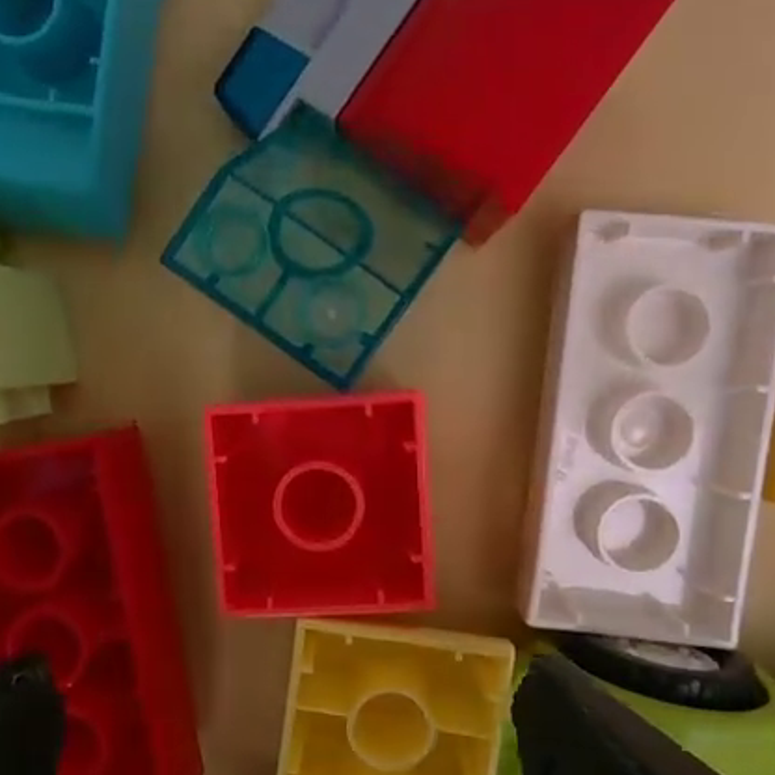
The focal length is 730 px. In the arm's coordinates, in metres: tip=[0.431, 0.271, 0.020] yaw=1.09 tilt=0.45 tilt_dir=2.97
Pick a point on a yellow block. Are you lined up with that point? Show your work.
Yellow block: pixel (395, 712)
Going straight down, the gripper lands at: (300, 649)
Error right in the picture ≈ 0.014 m
Error up in the picture ≈ -0.010 m
Picture right, in the arm's axes = (cos(yaw), sin(yaw)) = (cos(1.09), sin(1.09)) = (0.462, 0.887)
Picture up, in the arm's axes = (-sin(yaw), cos(yaw)) = (-0.887, 0.462)
Move = error right * picture right + error up * picture up = 0.014 * (0.462, 0.887) + (-0.010) * (-0.887, 0.462) = (0.015, 0.008) m
Target = tip + move = (0.431, 0.271) + (0.015, 0.008) = (0.446, 0.279) m
Length of the move = sqrt(0.015^2 + 0.008^2) = 0.017 m
Lined up (within 0.02 m)? 0.017 < 0.02, so yes
